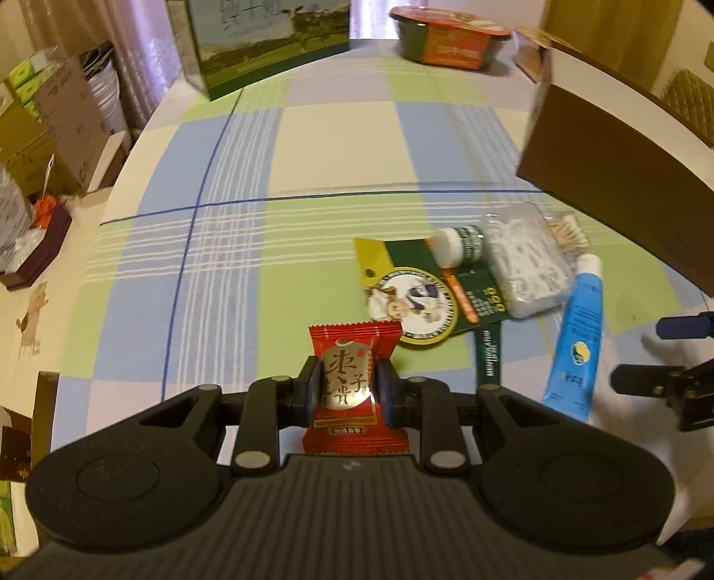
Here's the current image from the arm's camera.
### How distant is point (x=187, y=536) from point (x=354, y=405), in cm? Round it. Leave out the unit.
10

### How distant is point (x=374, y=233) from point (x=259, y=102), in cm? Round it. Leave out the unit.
28

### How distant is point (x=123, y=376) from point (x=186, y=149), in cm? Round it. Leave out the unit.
27

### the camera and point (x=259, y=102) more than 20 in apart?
no

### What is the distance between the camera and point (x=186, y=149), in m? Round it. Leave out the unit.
0.34

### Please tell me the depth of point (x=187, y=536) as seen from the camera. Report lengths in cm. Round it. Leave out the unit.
4

